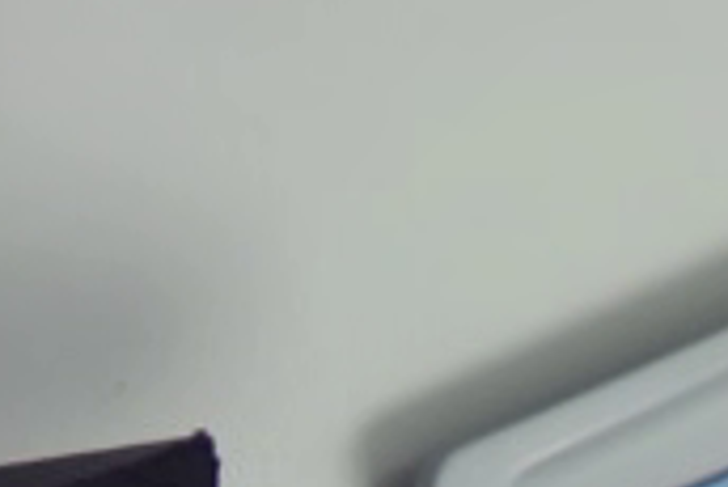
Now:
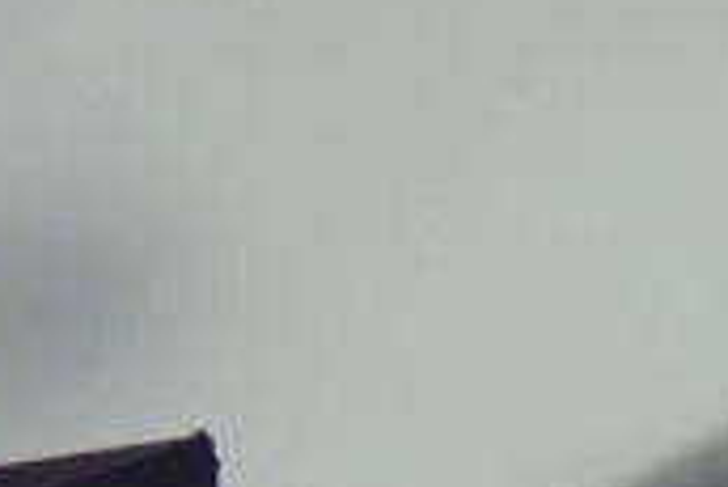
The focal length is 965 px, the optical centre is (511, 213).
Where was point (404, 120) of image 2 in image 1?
out of view
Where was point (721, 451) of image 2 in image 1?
[609, 319]
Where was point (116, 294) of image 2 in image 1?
out of view
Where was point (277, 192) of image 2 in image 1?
[108, 64]
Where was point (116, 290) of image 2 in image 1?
out of view
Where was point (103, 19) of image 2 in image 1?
out of view
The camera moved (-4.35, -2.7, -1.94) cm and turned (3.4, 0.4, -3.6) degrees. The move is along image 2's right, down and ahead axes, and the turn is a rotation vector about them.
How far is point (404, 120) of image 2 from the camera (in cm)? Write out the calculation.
Match in image 1: out of view, so can't triangulate
Depth ≈ 29.6 cm
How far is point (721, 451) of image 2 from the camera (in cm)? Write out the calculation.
Match in image 1: (609, 319)
Lens distortion: too large to triangulate
Depth ≈ 30.2 cm
